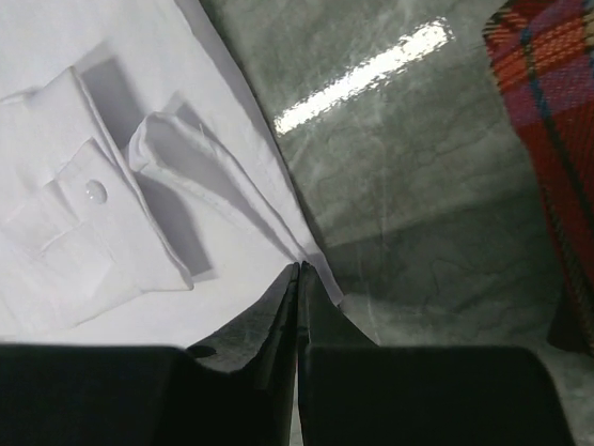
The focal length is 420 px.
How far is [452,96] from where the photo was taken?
0.102m

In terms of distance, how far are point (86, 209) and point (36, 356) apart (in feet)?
0.622

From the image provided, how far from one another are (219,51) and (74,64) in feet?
0.283

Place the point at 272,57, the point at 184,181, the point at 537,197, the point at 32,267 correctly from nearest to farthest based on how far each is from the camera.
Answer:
1. the point at 537,197
2. the point at 272,57
3. the point at 184,181
4. the point at 32,267

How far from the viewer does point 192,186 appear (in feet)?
0.522

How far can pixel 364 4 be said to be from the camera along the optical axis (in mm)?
105

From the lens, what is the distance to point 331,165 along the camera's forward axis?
0.130 metres

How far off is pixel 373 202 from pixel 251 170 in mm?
46

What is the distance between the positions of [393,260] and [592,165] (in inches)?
2.88

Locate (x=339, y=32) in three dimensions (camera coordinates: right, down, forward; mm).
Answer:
(11, -51, 112)

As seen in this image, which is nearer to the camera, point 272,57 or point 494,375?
point 494,375

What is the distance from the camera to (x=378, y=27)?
4.14 inches

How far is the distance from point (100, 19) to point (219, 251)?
0.100 meters

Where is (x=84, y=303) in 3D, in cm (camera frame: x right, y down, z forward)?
(-12.6, 4.8, 25.3)

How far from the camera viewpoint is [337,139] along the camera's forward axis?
0.125 metres

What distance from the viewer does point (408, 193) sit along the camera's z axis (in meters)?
0.119

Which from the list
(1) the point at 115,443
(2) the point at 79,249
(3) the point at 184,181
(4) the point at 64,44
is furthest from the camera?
(2) the point at 79,249

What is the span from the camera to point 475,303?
0.121m

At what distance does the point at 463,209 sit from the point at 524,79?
0.050 m

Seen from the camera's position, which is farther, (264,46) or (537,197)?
(264,46)

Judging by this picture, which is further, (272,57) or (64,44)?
(64,44)

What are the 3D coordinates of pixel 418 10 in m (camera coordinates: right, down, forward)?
(0.029, -0.051, 0.098)

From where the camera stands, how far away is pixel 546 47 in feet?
0.205
